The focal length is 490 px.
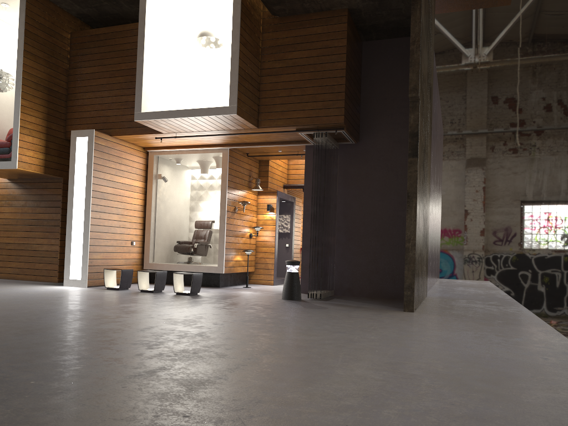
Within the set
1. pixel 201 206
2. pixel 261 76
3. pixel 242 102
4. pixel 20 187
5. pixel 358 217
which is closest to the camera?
pixel 242 102

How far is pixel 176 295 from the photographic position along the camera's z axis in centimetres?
863

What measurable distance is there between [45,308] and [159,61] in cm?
516

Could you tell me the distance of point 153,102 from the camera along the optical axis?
355 inches

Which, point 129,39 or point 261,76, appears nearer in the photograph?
point 261,76

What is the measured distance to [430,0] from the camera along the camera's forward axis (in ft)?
29.6

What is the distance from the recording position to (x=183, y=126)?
357 inches

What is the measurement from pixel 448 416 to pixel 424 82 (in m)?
6.68

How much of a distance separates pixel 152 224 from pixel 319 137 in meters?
4.58

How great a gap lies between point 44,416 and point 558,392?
9.88ft

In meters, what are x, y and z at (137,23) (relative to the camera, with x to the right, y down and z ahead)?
(-2.95, -4.32, 9.92)

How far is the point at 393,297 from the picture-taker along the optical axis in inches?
370

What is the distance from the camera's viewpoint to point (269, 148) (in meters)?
10.7

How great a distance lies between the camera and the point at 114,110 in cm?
1003

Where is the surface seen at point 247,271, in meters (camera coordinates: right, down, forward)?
(-0.82, 0.76, 11.03)

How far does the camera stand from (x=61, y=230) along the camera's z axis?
10414 mm

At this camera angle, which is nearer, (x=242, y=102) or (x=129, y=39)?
(x=242, y=102)

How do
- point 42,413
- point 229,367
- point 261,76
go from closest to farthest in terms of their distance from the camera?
point 42,413 < point 229,367 < point 261,76

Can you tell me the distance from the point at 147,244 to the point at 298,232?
18.1ft

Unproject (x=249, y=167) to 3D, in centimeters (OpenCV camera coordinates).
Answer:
(-81, -167, 1164)

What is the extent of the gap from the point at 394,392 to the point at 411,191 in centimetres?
487

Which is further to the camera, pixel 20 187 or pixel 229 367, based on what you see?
pixel 20 187

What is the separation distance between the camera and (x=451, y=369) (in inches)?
145
